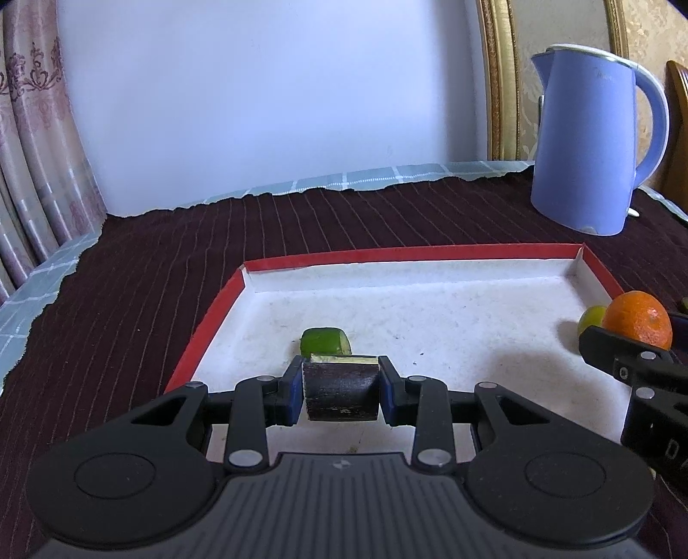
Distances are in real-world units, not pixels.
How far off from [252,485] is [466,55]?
847 mm

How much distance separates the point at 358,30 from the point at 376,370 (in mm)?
772

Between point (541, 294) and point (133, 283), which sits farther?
point (133, 283)

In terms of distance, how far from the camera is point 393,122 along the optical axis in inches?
28.08

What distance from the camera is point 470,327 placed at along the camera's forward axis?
22.5cm

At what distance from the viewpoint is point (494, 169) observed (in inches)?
20.16

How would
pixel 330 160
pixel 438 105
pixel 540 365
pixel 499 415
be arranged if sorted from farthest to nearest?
pixel 330 160, pixel 438 105, pixel 540 365, pixel 499 415

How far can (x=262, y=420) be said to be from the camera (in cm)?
7.6

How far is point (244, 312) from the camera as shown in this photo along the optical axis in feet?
0.874

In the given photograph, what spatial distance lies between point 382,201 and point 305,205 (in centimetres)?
11.0

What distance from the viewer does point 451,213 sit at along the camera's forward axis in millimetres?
378

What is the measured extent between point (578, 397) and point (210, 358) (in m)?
0.258

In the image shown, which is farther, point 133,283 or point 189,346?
point 133,283

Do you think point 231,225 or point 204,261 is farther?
point 231,225

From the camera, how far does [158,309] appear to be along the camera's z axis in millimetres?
301

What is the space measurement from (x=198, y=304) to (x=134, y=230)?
13.63 inches

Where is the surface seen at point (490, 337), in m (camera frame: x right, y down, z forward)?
(0.108, 0.037, 0.213)

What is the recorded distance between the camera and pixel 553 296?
9.18 inches

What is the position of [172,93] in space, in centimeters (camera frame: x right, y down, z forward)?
(-46.9, -53.3, 68.2)

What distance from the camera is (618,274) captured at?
0.793ft

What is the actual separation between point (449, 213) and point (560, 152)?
0.170m

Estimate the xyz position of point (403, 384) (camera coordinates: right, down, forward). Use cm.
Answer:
(2.1, 3.4, 10.6)

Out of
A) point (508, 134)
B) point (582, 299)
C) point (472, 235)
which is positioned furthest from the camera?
point (508, 134)
